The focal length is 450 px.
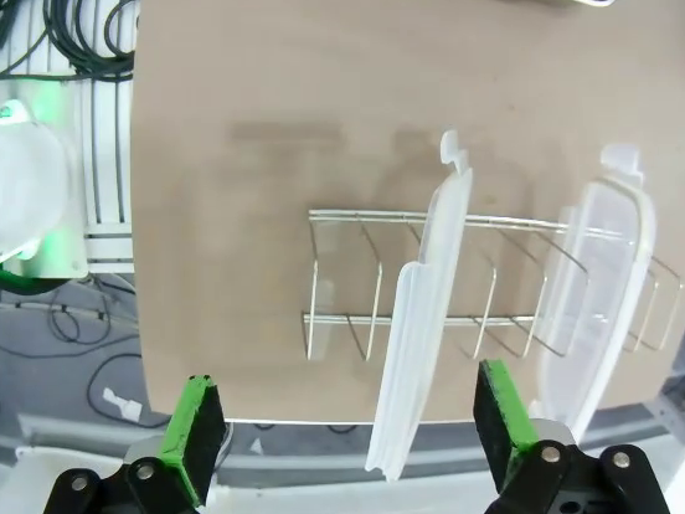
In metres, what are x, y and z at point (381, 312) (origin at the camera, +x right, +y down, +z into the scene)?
(0.033, 0.047, 0.380)

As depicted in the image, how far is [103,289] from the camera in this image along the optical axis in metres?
1.230

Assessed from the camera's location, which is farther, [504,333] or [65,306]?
[65,306]

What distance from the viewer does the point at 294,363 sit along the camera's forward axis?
1.268 feet

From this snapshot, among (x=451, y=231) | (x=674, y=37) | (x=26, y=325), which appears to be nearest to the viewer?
(x=451, y=231)

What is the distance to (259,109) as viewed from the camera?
0.318 metres

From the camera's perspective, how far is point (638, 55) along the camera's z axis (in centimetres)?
32.7

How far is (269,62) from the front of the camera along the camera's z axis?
0.307 meters

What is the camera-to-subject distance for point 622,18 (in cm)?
31.5

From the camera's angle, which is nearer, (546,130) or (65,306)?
(546,130)

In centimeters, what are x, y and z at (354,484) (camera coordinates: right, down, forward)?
(4.5, 85.6, 155.7)

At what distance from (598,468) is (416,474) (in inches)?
69.77

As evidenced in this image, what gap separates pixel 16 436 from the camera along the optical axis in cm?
134.2

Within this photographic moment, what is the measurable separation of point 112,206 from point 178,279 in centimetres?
18.2

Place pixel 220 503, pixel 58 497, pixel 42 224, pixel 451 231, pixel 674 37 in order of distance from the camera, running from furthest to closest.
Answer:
pixel 220 503 > pixel 42 224 > pixel 674 37 > pixel 451 231 > pixel 58 497

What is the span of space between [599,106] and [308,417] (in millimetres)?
393

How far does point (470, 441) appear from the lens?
162.8 centimetres

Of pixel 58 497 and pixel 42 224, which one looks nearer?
pixel 58 497

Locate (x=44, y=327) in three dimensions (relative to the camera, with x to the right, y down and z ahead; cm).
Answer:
(-96.9, 21.8, 123.2)

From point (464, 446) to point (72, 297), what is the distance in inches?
59.75

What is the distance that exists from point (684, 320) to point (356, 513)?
1364mm

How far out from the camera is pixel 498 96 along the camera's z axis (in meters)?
0.332

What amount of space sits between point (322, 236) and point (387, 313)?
8.8 cm
